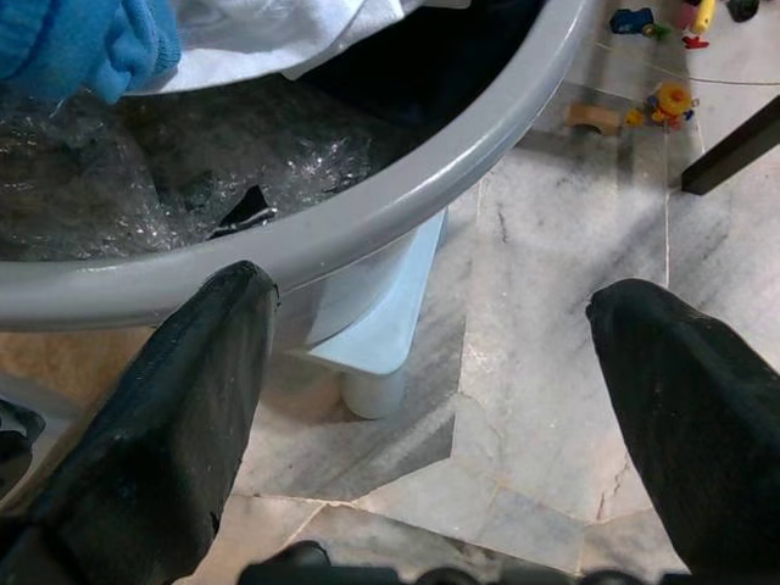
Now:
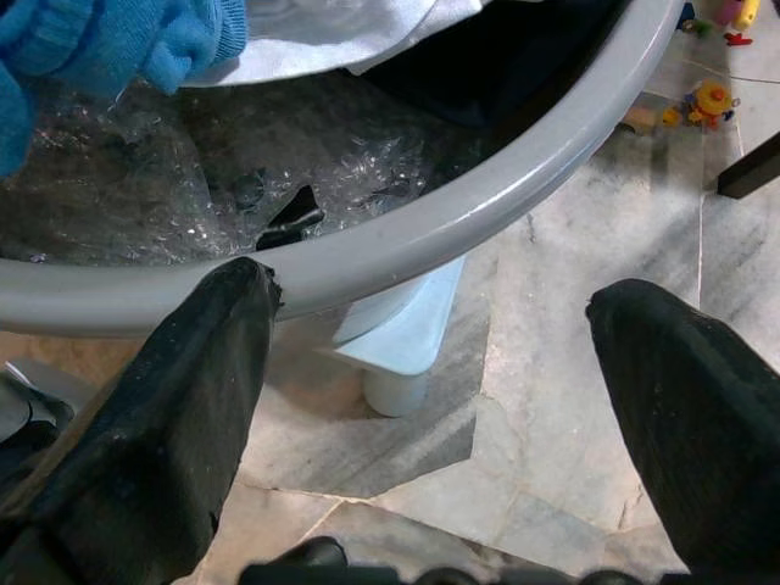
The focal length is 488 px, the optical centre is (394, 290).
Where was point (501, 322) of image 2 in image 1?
[476, 321]
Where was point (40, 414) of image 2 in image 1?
[10, 425]
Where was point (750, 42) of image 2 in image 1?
[707, 44]
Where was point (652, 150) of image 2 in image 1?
[618, 150]
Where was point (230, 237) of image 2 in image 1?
[181, 236]
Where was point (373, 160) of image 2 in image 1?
[320, 160]
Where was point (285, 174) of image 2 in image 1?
[232, 175]
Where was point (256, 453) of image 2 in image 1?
hidden
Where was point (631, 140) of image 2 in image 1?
[597, 141]
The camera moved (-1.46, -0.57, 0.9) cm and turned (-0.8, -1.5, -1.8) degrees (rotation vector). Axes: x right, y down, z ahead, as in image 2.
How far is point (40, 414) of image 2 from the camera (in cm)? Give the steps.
In image 1: (10, 425)
Lens distortion: small
Without the rotation = (10, 425) rotated by (0.8, 1.5, 1.8) degrees = (28, 403)
Shift in x = 28 - 40 = -12 px
Pixels from centre = 28 - 394 = -366 px
Depth = (focal length * move right - pixels from centre * move ahead) / shift = (488 * (-1.46) - (-366) * 0.9) / (-12) = (-712.48 - (-329.4)) / (-12) = -383.08 / (-12) = 31.9 cm
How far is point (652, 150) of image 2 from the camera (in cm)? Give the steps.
In image 1: (618, 150)
Lens distortion: small
Without the rotation = (618, 150) rotated by (0.8, 1.5, 1.8) degrees = (639, 148)
Shift in x = 639 - 652 = -13 px
Pixels from centre = 639 - 394 = 245 px
Depth = (focal length * move right - pixels from centre * move ahead) / shift = (488 * (-1.46) - 245 * 0.9) / (-13) = (-712.48 - 220.5) / (-13) = -932.98 / (-13) = 71.8 cm
